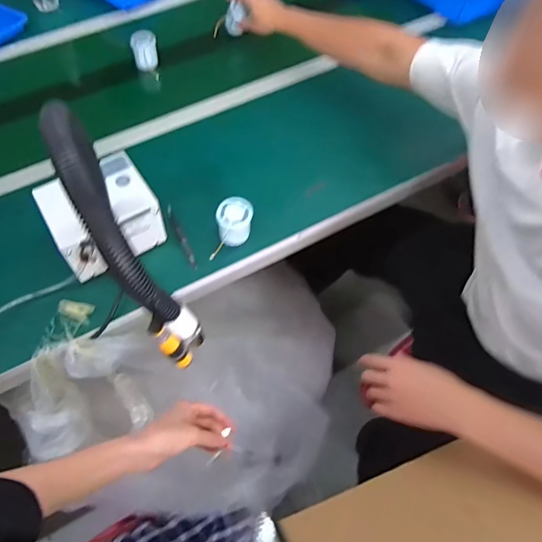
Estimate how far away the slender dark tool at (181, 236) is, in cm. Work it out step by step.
Opposite edges: (166, 206), (197, 267)
True span across the line of sight: about 11.7 cm
Span in pixels = sqrt((197 - 166)^2 + (267 - 206)^2) = 68 px
Focal length: about 410 px
Depth = focal length * true span / span in pixels = 410 * 11.7 / 68 = 70.5 cm
